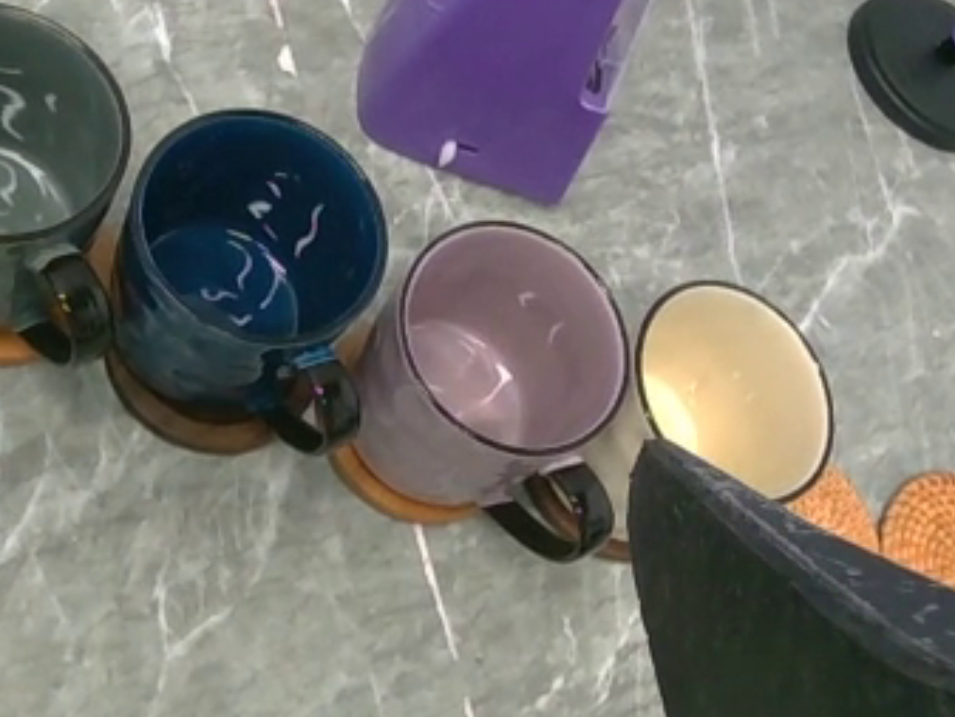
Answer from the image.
Side to side, the width of the lilac cup is about 88 millimeters.
When the orange-brown coaster at pixel 953,531 and the lilac cup are compared by distance to the camera, the closer is the lilac cup.
The lilac cup at pixel 491,369 and the orange-brown coaster at pixel 953,531 are 264 millimeters apart.
